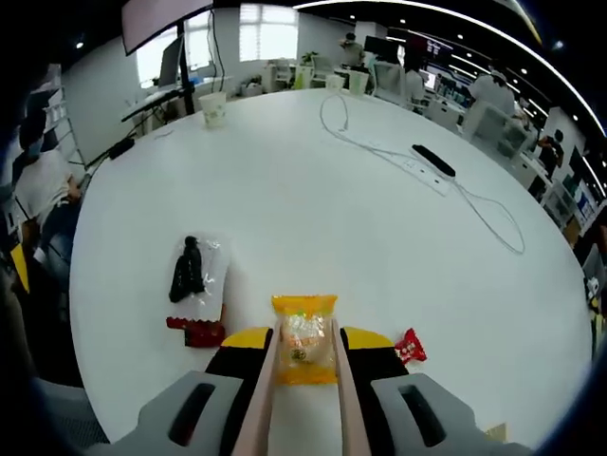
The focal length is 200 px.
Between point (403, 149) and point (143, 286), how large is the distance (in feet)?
1.645

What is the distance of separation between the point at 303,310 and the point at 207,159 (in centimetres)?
30.6

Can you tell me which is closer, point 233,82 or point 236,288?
point 236,288

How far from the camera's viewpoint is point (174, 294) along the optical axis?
111 millimetres

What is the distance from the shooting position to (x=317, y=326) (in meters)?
0.126

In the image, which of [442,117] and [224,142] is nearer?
[224,142]

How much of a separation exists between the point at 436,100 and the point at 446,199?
2482mm

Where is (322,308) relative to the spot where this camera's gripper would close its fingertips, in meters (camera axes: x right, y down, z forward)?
(0.000, -0.003, 0.010)

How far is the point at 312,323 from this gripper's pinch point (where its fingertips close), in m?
0.009

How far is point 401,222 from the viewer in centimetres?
22.8

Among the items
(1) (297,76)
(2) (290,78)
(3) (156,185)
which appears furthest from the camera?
(2) (290,78)

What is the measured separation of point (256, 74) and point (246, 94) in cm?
67.2

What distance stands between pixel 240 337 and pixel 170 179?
0.302 meters

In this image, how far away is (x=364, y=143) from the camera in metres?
0.366

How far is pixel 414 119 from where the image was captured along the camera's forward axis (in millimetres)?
606

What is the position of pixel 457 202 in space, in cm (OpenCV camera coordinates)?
(25.8, -5.6, 27.1)

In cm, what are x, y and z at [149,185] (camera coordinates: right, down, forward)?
(-27.0, -8.5, 25.7)

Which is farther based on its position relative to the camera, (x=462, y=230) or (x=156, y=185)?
(x=156, y=185)

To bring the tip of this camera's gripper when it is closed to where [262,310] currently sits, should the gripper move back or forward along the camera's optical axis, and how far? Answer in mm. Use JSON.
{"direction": "forward", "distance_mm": 27}

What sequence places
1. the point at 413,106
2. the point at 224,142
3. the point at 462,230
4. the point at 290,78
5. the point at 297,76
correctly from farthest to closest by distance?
the point at 290,78
the point at 297,76
the point at 413,106
the point at 224,142
the point at 462,230

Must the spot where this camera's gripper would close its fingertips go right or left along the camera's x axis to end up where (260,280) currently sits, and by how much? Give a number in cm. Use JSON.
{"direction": "left", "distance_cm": 5.3}

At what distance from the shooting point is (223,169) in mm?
282

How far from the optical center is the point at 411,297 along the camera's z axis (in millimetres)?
165

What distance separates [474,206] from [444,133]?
49.1 cm

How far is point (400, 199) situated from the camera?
25.7 cm

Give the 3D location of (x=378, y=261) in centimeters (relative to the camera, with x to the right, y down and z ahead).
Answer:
(7.1, 2.6, 19.1)

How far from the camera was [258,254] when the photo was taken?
0.620ft
